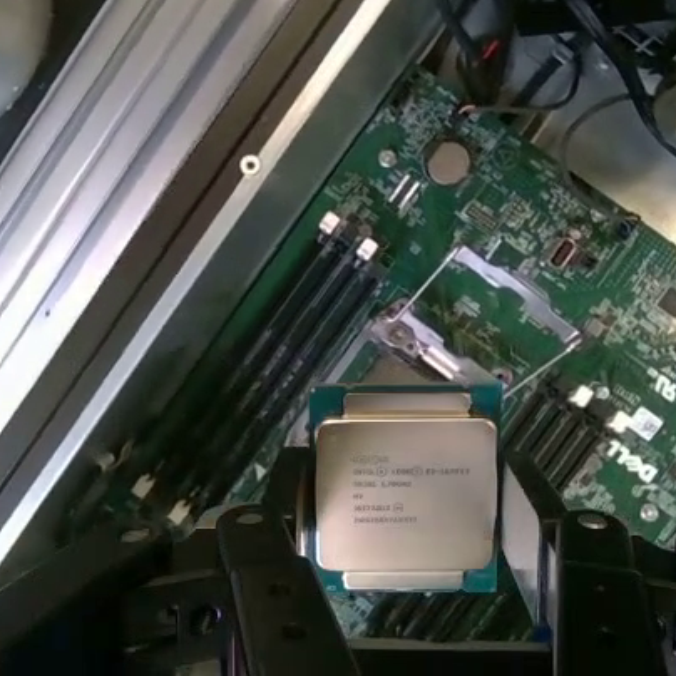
The thin silver cpu cover located at (407, 484) is where the motherboard located at (447, 256) needs to go. Does it have to move closer to the camera or farther from the camera?
Closer.

Is the thin silver cpu cover located at (407, 484) wider than a width of 0.02 m? True or false?
True.

Picture-wise, does getting the thin silver cpu cover located at (407, 484) to the motherboard located at (447, 256) require moving it down or up?
Up.

